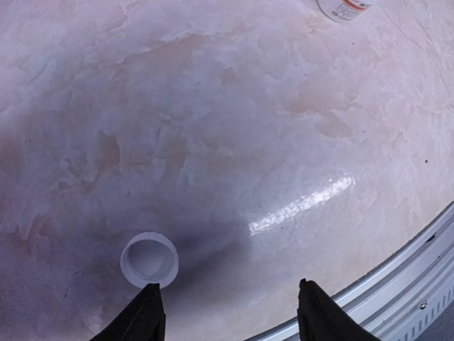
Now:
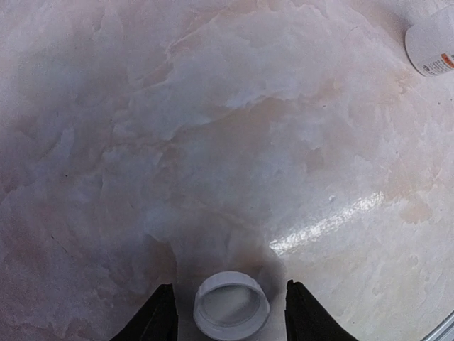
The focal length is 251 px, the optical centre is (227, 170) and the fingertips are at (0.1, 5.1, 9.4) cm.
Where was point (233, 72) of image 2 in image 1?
[168, 19]
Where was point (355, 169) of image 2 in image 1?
[264, 84]
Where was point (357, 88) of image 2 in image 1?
[267, 27]
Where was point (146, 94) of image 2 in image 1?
[107, 36]
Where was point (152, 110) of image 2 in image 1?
[110, 45]
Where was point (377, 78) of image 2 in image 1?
[287, 21]
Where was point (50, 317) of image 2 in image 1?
[17, 217]
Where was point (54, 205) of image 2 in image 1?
[34, 116]
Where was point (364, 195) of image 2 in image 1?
[275, 105]
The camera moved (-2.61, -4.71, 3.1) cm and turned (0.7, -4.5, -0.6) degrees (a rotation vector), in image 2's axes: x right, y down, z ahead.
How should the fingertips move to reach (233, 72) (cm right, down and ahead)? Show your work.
In image 1: (168, 19)
Lens distortion: too large to triangulate
Depth by eye ≈ 9.9 cm
Right of the camera ≈ 0.2 cm
Down from the camera ≈ -4.1 cm
Offset = (right, down, depth) - fingertips = (0.2, -4.1, 9.9) - (0.1, 5.1, 9.4) = (0.1, -9.2, 0.5) cm
Would closing now pinch that exact spot? no
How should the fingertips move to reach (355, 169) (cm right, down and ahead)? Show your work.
In image 1: (264, 84)
Lens distortion: noticeable, but triangulation still works here
Corrected for the turn = (264, 84) rotated by (-0.7, 4.5, 0.6) degrees = (285, 87)
Disparity in y = 87 - 169 = -82 px
Pixels from centre = 87 - 170 = -83 px
Depth = (focal length × move down - pixels from centre × move ahead) / disparity = (251 × (-4.71) - (-83) × 3.1) / (-82) = (-1182.21 - (-257.3)) / (-82) = -924.91 / (-82) = 11.3 cm
Right of the camera ≈ 6.3 cm
Down from the camera ≈ -0.1 cm
Offset = (right, down, depth) - fingertips = (6.3, -0.1, 11.3) - (0.1, 5.1, 9.4) = (6.2, -5.2, 1.9) cm
Would closing now pinch that exact spot? no
